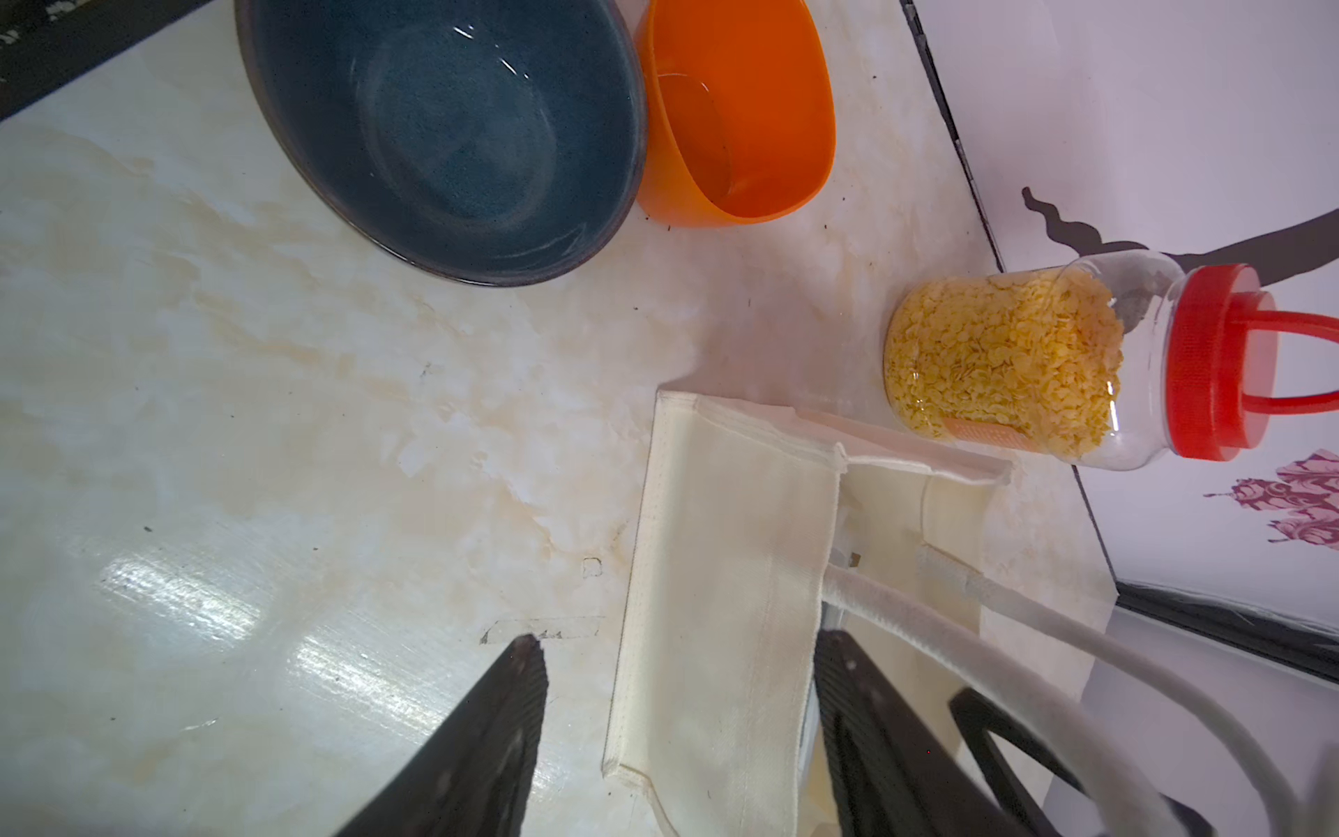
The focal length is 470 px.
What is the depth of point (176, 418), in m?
0.19
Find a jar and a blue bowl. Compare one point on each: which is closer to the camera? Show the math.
Jar: pixel (1104, 361), depth ~ 29.5 cm
Blue bowl: pixel (457, 117), depth ~ 22.5 cm
Compare the depths: 22.5 < 29.5
Answer: blue bowl
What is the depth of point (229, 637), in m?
0.20
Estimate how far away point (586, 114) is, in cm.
22.5
